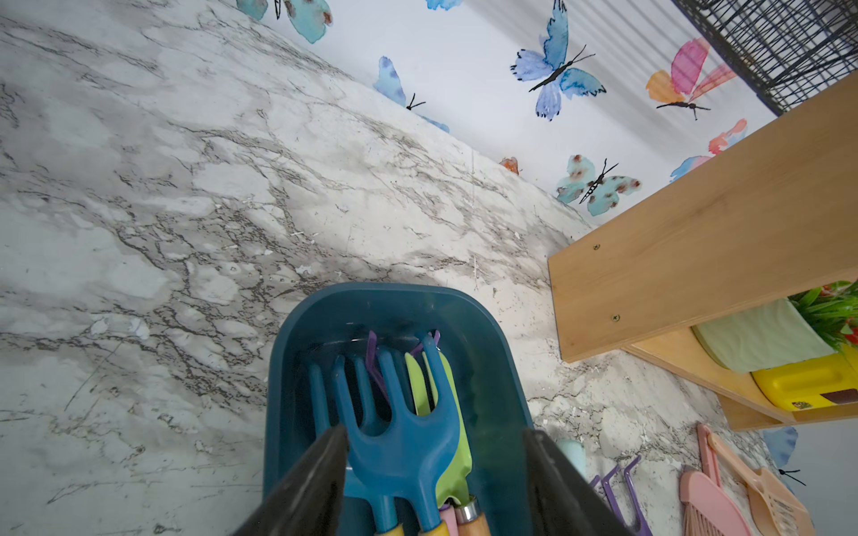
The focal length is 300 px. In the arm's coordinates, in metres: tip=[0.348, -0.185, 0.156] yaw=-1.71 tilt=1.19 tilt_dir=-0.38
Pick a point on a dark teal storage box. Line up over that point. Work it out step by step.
Dark teal storage box: at (372, 306)
Spot straight below the gripper: (325, 482)
Gap right in the picture ≈ 0.001 m
Gap up in the picture ≈ 0.095 m
Picture right, in the arm's axes = (cos(yaw), sin(yaw)) = (cos(-1.71), sin(-1.71)) = (-0.139, -0.990)
Picture up, in the arm's axes = (-sin(yaw), cos(yaw)) = (0.990, -0.139)
Move = gap right × picture right + gap up × picture up = 0.001 × (-0.139, -0.990) + 0.095 × (0.990, -0.139) = (0.094, -0.014) m
New position = tip + move = (0.348, -0.185) + (0.094, -0.014) = (0.442, -0.199) m
Length of the move = √(0.094² + (-0.014)²) = 0.095 m
Lined up to begin with (within 0.02 m)? 0.095 ≥ 0.02, so no
